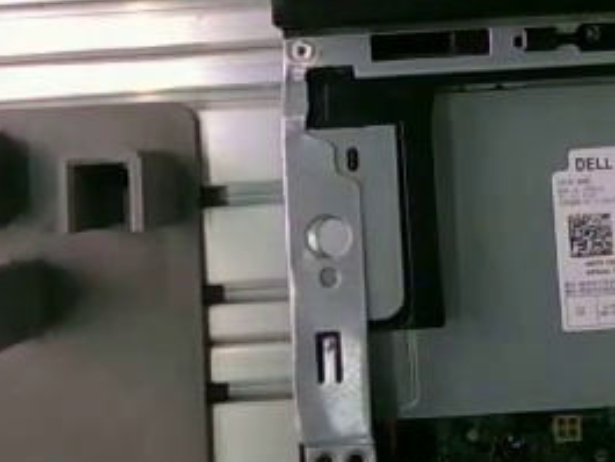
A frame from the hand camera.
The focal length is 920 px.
The distance from the camera to the surface at <207, 402> is 38.8 cm.
From the viewpoint of this photo, the surface at <548, 437> is 35.1 cm away.
The distance from the camera to the surface at <182, 256> is 38.3 cm.
